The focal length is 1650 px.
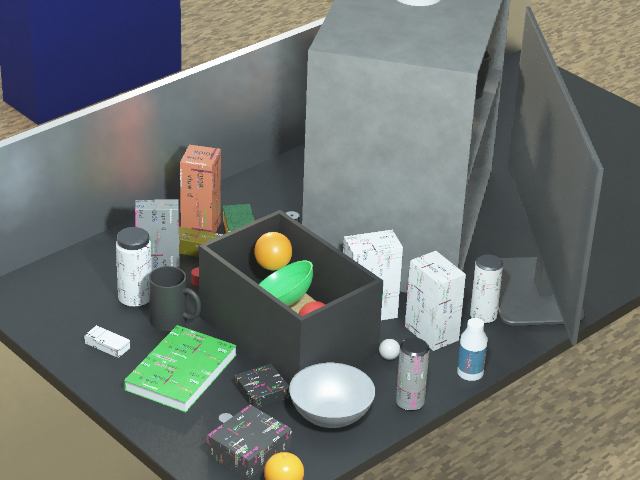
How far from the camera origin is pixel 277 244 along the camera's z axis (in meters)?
3.13

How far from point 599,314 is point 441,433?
101.6 centimetres

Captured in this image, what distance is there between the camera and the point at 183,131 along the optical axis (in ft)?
11.43

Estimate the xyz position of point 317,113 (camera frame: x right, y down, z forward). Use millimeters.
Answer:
(-5, -240, 3130)

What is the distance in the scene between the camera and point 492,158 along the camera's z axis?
3.68 m

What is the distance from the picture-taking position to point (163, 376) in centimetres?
303.1

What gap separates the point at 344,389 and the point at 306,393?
71 millimetres

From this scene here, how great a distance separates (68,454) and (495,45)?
130.8 cm

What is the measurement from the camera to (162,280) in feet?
10.48

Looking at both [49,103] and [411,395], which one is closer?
[411,395]

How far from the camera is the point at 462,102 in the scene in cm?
304.5

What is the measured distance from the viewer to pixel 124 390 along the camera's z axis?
303.0 centimetres

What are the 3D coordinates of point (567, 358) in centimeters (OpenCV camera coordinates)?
(67.0, 32.1, 447.0)

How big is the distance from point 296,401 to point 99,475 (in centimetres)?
98.2

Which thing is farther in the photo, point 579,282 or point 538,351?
point 538,351

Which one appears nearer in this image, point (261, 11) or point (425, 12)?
point (425, 12)

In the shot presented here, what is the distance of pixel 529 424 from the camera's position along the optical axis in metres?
4.24
